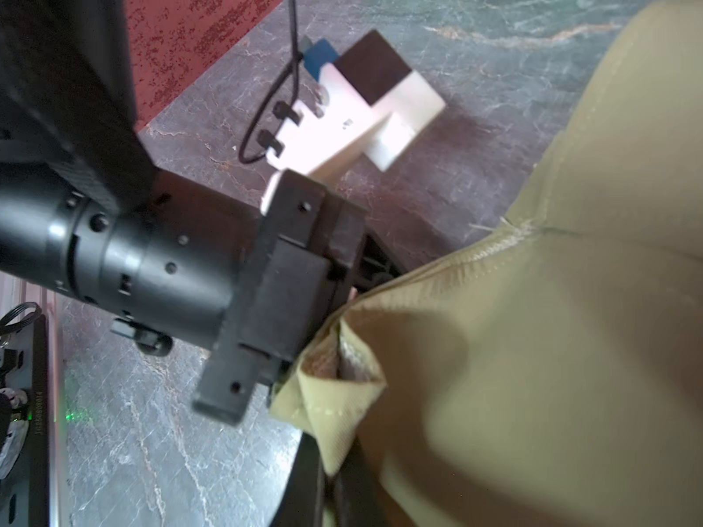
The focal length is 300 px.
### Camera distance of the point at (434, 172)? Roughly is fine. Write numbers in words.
nineteen centimetres

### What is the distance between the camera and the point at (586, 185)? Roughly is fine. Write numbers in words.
fourteen centimetres

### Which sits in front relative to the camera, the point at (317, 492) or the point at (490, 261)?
the point at (317, 492)

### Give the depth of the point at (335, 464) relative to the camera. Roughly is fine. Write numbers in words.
seven centimetres

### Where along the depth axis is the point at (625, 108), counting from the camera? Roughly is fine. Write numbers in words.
fifteen centimetres

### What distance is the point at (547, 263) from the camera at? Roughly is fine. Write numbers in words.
fourteen centimetres

